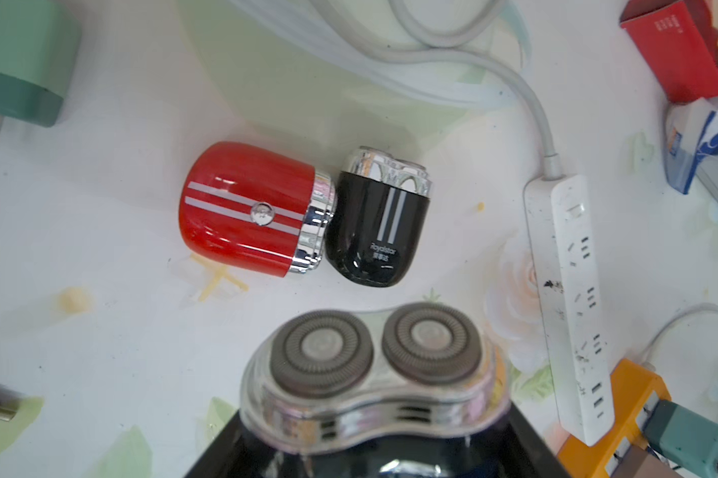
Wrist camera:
Prompt: Is the blue shaver near (365, 358) or the orange socket block the nearer one? Use a full sentence.
Response: Comparing the blue shaver near (365, 358) and the orange socket block, the smaller distance from the camera belongs to the blue shaver.

Prompt: Is the white power strip or the red shaver near (250, 208) the nearer one? Use a full sentence.
Response: Comparing the white power strip and the red shaver near (250, 208), the smaller distance from the camera belongs to the red shaver.

Prompt: The black shaver near (379, 227) is how far from the camera? I need it in cm. Use a full sentence.
Response: As far as I can tell, the black shaver near (379, 227) is 18.3 centimetres from the camera.

